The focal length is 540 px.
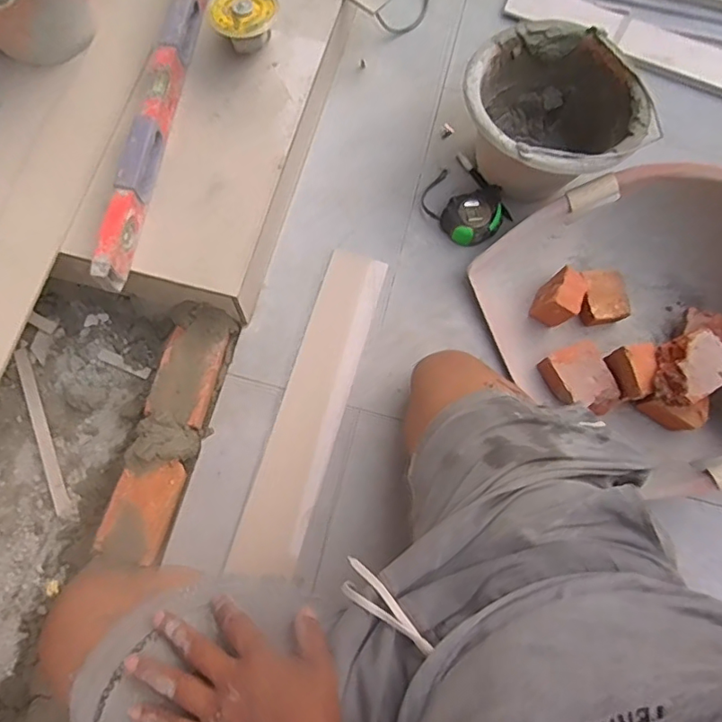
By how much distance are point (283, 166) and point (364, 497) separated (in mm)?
477

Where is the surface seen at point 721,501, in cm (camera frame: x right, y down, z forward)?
(50.3, 19.6, 76.7)

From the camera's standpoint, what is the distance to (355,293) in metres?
0.798

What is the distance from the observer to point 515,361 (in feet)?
2.600

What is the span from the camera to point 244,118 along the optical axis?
2.507ft

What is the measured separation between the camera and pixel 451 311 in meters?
0.814

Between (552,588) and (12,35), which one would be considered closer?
(552,588)

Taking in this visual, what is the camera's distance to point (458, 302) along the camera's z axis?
0.816 m

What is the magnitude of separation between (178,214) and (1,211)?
23.9cm

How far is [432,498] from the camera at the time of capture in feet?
1.879

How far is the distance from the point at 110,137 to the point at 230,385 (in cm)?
38.3

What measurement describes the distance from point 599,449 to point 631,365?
242 millimetres

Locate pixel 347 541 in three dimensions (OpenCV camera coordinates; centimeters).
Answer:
(-1.9, 23.6, 70.2)

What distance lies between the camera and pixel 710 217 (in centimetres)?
76.5

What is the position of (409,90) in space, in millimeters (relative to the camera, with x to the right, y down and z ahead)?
(84, -466, 919)

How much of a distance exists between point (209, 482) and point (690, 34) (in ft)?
3.782

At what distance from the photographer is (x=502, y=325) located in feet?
2.618

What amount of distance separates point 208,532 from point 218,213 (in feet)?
1.417

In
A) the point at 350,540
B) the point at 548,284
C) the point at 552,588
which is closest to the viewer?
the point at 552,588

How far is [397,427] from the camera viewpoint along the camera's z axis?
0.754 meters

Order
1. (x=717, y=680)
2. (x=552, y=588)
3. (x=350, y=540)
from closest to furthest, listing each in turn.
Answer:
1. (x=717, y=680)
2. (x=552, y=588)
3. (x=350, y=540)

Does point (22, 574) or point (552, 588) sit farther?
point (22, 574)

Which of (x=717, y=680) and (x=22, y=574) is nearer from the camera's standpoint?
(x=717, y=680)
